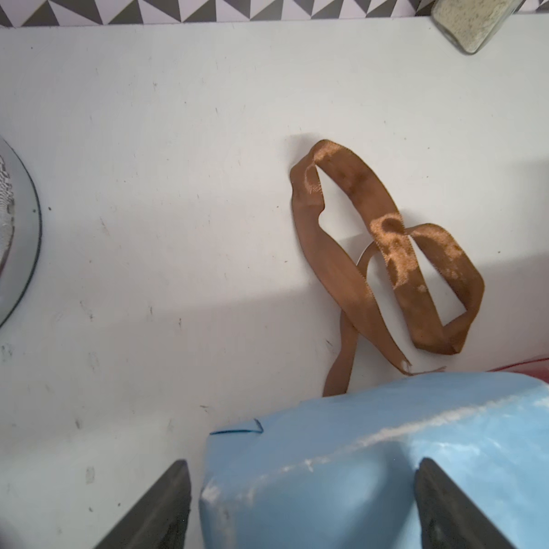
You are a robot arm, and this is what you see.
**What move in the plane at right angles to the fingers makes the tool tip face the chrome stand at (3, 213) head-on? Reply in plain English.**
The horizontal and vertical correction to target the chrome stand at (3, 213) is 133 millimetres left and 50 millimetres up.

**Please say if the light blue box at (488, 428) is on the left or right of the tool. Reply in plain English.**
To grasp the light blue box at (488, 428), the jaws have to slide right.

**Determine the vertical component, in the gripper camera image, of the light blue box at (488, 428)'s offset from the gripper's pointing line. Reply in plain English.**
In the eye-in-hand camera, the up/down gap between the gripper's aim and the light blue box at (488, 428) is 4 millimetres up.

